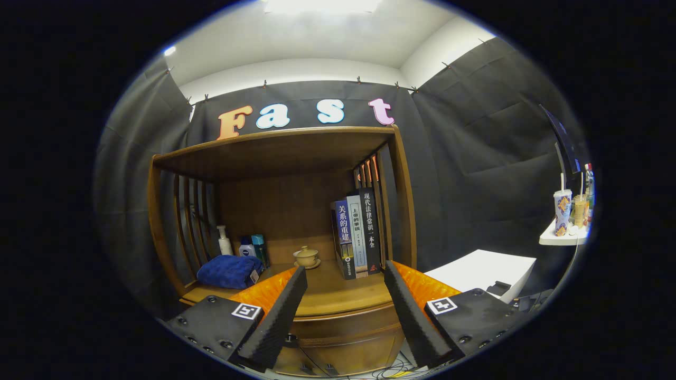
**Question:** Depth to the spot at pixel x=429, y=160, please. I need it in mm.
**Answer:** 1092 millimetres

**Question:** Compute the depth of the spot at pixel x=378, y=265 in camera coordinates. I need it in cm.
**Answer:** 43.1 centimetres

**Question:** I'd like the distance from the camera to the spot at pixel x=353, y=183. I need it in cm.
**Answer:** 66.9 centimetres

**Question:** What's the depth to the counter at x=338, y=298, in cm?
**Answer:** 32.0 centimetres

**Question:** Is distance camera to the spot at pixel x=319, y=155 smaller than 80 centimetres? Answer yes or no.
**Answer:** yes

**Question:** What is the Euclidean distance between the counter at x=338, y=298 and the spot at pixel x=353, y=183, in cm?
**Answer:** 47.3 centimetres

